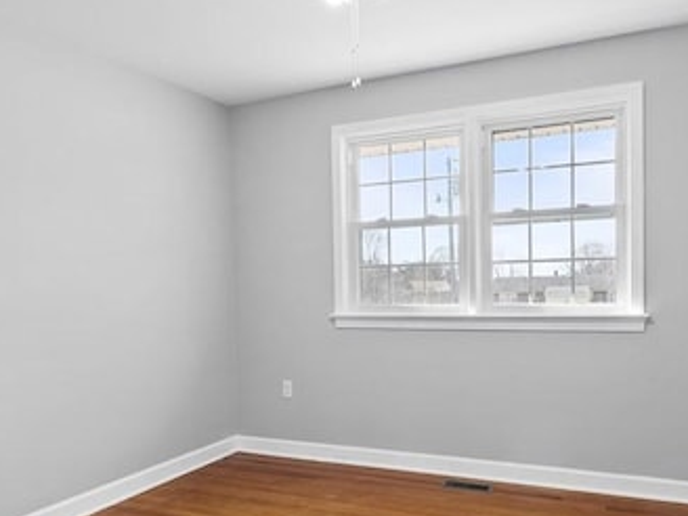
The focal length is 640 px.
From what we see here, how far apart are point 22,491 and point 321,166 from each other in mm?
2621

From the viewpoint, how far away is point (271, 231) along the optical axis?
4.61m

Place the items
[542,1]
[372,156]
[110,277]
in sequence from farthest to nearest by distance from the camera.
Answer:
[372,156] > [110,277] > [542,1]

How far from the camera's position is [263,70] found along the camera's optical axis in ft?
13.2

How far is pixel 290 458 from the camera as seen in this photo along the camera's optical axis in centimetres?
441

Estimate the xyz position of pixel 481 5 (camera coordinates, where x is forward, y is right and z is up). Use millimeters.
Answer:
(3142, 667, 1216)

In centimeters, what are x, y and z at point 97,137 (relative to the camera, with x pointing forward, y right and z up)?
(366, -138, 67)

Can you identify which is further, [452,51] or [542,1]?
[452,51]

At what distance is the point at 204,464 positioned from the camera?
169 inches

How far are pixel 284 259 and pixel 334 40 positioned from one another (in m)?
1.59

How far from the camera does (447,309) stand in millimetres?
4076

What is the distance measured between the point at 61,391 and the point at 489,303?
8.17 feet

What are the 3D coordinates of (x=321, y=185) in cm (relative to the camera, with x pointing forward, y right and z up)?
(442, -15, 49)

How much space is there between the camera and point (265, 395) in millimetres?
4581

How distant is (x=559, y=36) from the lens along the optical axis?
11.6 feet

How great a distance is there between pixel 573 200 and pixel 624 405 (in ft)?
3.95

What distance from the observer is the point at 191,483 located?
3936 mm

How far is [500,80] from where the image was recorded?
3.87 meters

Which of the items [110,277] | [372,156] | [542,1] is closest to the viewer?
[542,1]

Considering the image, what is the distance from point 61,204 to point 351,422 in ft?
7.31

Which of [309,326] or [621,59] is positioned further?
[309,326]

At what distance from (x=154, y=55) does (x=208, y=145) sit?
0.90 metres

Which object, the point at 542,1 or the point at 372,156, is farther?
the point at 372,156
